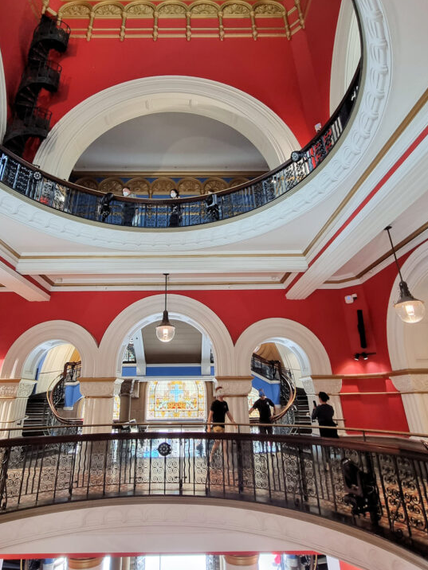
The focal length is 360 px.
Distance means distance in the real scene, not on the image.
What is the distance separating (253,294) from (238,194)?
8.03 feet

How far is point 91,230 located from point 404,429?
6.75 metres

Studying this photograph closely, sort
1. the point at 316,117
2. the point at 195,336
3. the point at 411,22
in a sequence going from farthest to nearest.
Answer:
the point at 195,336, the point at 316,117, the point at 411,22

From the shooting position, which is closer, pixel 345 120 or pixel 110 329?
pixel 345 120

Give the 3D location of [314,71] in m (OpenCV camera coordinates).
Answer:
(2.40, -5.16, 8.37)

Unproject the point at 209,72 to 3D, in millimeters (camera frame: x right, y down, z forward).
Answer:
(-135, -5657, 9119)

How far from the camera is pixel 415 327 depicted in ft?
22.5

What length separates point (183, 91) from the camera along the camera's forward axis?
8.94 meters

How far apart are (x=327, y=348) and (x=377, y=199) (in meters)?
4.50

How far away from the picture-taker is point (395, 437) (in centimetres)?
718

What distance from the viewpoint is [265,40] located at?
9.29 m

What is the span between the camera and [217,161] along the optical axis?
1149 cm

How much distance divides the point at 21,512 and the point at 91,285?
4.47m

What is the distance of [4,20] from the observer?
7.41 metres

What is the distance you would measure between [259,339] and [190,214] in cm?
320

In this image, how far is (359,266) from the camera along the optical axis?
7752 mm

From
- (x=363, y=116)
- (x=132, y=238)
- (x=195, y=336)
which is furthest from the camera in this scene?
(x=195, y=336)

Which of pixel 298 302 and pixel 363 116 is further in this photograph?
pixel 298 302

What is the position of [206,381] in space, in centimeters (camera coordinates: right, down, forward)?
(-37, 392, 1542)

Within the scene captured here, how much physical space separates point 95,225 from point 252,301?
4.04m

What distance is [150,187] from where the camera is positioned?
11.2 m

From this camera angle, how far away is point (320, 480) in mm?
5154
